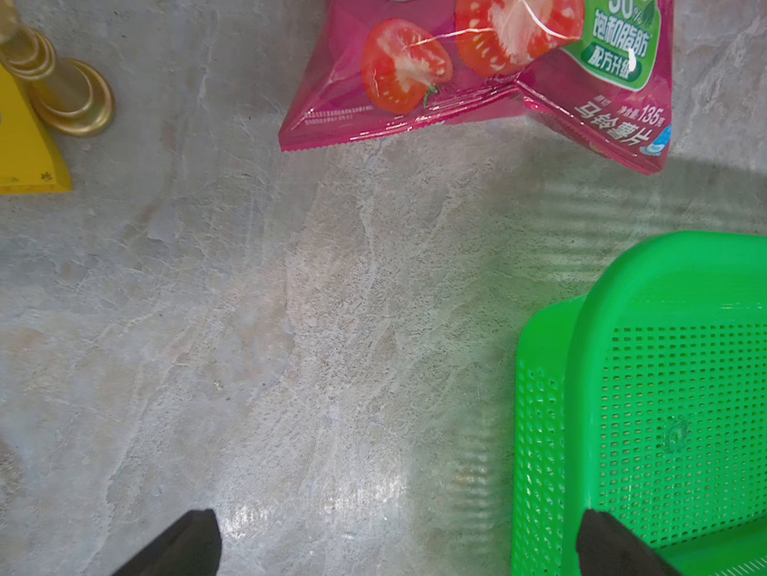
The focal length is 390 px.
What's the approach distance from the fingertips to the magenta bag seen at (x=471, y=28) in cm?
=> 11.8 centimetres
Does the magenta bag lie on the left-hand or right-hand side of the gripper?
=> right
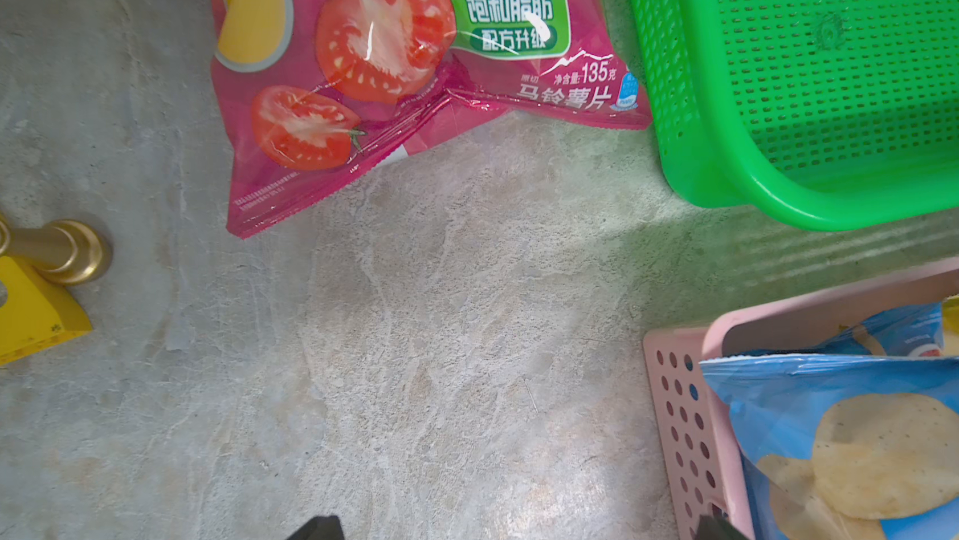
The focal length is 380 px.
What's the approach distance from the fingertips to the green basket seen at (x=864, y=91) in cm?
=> 26.6 centimetres
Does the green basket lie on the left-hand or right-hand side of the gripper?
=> right
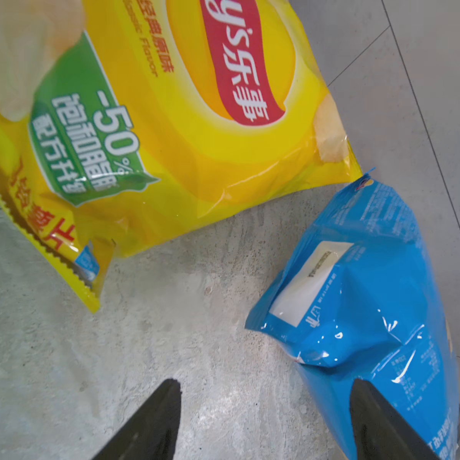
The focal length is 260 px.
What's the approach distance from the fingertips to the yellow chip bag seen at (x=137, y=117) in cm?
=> 5.3 centimetres
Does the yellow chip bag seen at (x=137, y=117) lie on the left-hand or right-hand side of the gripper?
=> left
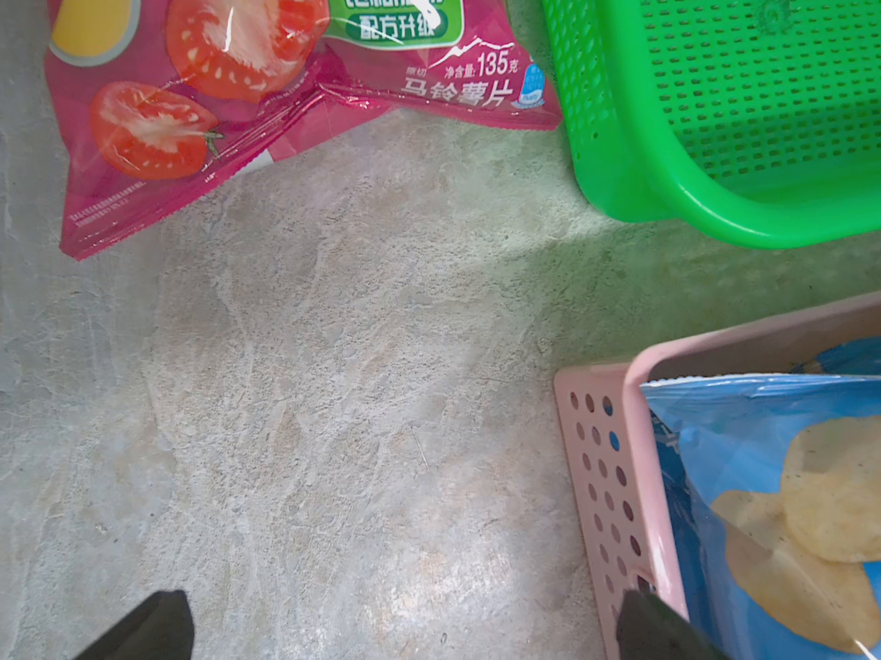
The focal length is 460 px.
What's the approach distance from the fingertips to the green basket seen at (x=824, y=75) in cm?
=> 27.8 centimetres
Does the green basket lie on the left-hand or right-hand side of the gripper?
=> right
